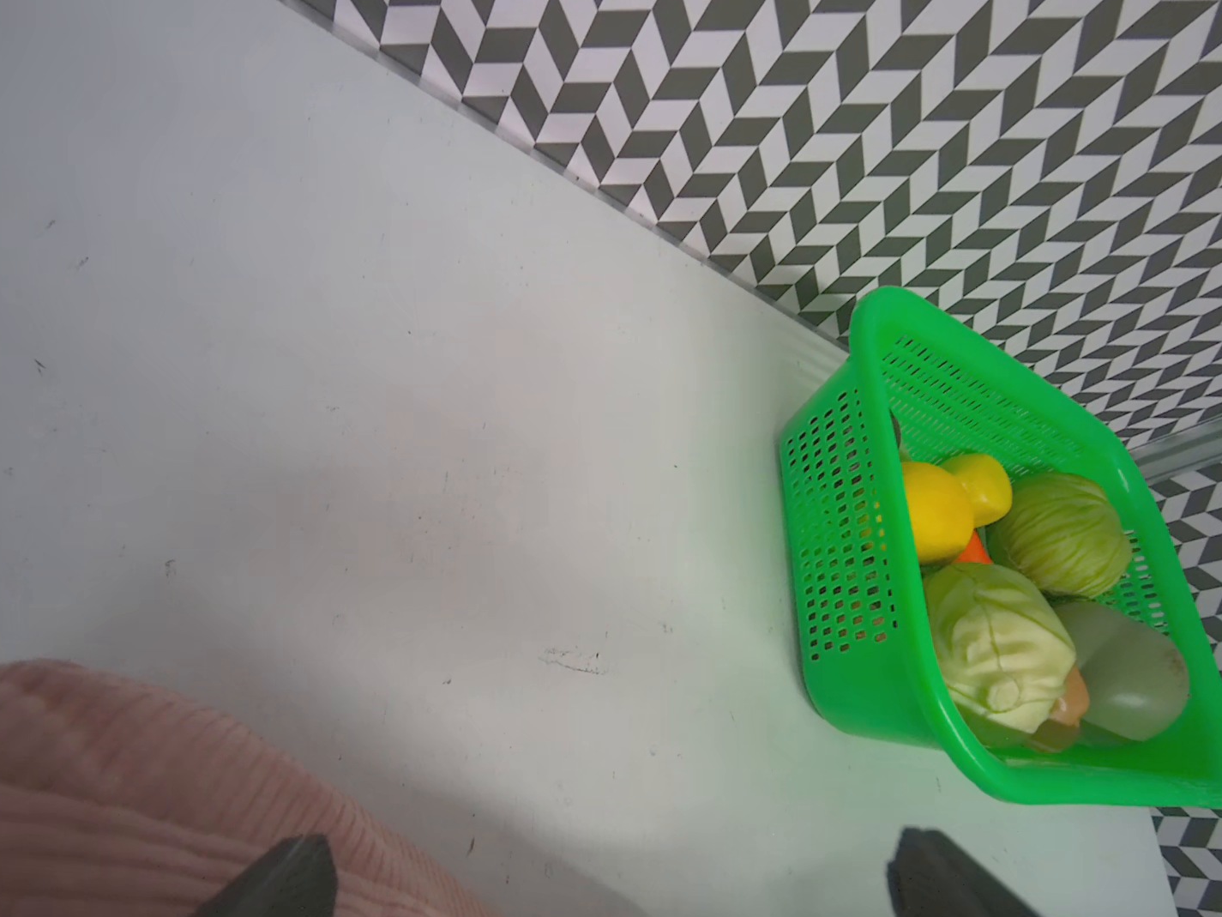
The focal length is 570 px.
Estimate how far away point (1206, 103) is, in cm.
32.6
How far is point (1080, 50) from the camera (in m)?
0.307
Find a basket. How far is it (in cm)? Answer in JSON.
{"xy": [926, 371], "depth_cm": 38.6}
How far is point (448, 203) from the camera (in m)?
0.342
